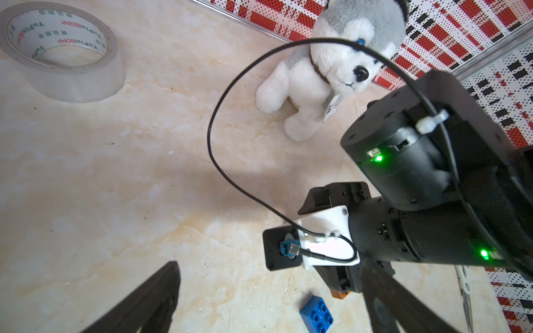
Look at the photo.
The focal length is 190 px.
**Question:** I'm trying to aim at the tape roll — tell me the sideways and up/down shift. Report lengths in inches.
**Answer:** left by 9.4 inches, up by 4.8 inches

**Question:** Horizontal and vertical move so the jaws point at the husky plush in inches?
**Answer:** right by 3.0 inches, up by 3.1 inches

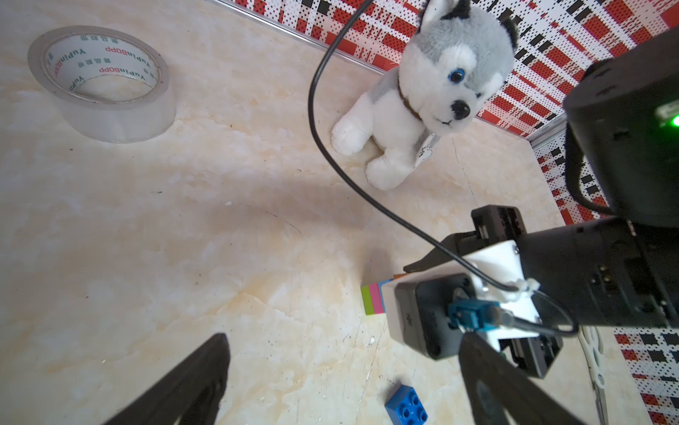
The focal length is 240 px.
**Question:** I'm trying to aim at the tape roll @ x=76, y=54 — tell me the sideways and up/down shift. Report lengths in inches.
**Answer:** left by 10.1 inches, up by 4.3 inches

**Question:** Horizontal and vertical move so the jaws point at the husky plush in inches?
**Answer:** right by 3.5 inches, up by 2.8 inches

